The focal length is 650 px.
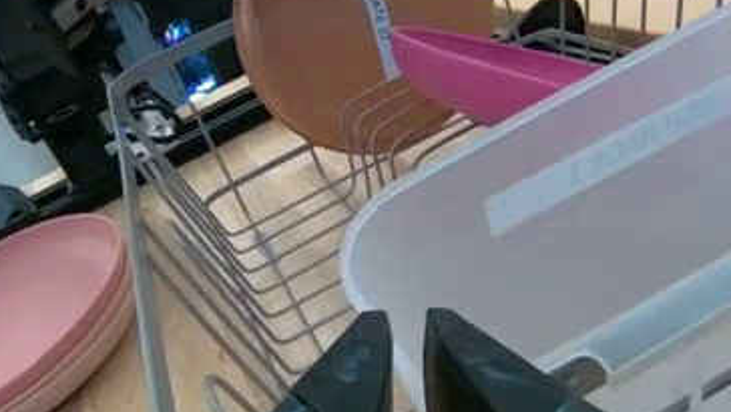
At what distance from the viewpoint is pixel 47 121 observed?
0.577 m

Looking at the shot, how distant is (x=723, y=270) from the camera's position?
0.117 m

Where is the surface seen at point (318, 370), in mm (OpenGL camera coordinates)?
(-6, -20, -80)

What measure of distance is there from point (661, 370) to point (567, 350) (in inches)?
0.73

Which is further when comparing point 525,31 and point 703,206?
point 525,31

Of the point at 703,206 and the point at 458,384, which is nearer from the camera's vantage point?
the point at 458,384

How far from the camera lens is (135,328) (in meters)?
0.419

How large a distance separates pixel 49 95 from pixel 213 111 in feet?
0.519

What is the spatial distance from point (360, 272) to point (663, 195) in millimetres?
92

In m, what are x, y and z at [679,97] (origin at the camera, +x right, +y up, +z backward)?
(0.083, 0.028, -0.174)

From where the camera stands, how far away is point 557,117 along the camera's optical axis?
0.163m

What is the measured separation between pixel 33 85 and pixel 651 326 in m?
0.574

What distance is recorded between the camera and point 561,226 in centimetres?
17.3

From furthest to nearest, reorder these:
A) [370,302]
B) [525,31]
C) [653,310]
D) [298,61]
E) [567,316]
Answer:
[525,31] > [298,61] > [567,316] > [370,302] > [653,310]

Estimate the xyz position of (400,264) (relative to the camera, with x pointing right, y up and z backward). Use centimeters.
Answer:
(0.8, -1.4, -15.9)

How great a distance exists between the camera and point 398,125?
39.5 centimetres

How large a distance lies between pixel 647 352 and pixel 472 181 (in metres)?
0.061

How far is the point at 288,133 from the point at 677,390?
517 millimetres

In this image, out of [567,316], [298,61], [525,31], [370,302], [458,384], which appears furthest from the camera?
[525,31]

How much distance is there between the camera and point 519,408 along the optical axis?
70mm

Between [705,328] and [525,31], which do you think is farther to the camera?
[525,31]

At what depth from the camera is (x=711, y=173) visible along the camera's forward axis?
187 millimetres

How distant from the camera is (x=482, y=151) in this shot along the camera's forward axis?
159 millimetres
